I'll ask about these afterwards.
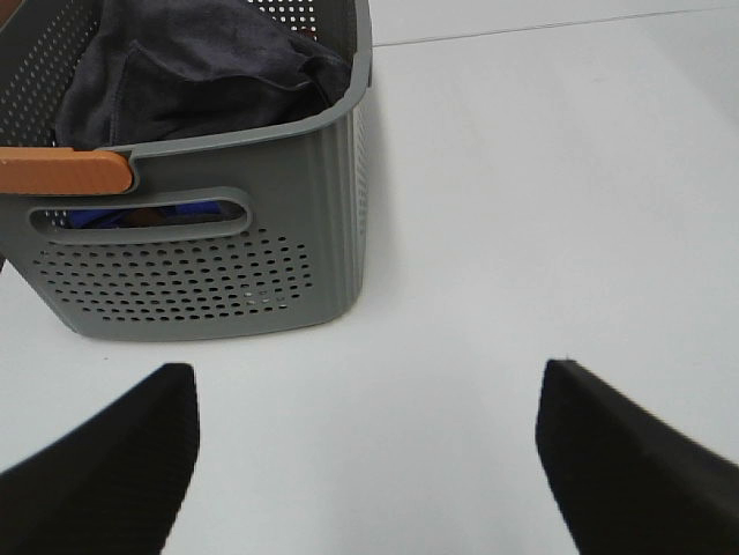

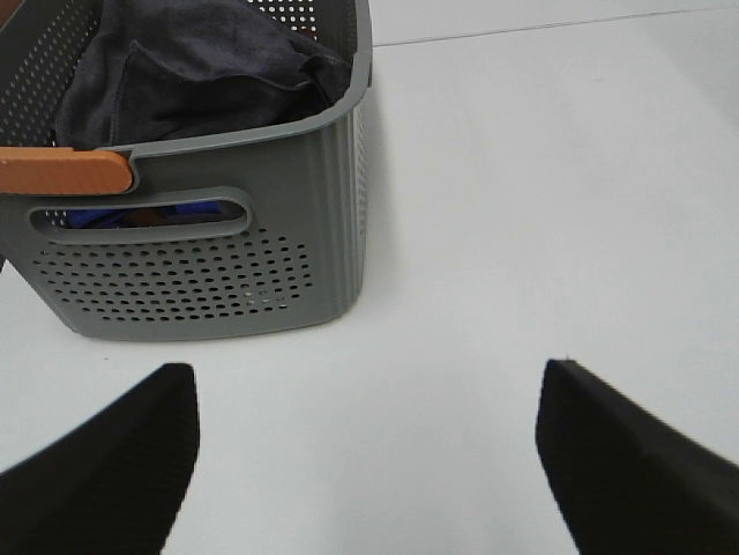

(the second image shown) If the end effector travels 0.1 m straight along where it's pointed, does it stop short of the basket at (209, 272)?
Yes.
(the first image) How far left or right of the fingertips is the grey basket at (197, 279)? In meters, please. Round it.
Left by 0.10 m.
